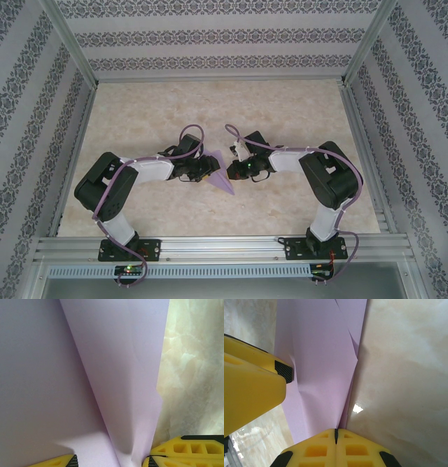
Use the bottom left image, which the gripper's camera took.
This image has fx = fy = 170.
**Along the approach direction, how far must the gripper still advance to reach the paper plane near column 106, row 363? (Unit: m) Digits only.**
0.017

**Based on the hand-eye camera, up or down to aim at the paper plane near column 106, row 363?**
up

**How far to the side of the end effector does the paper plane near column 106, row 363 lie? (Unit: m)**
left 0.004

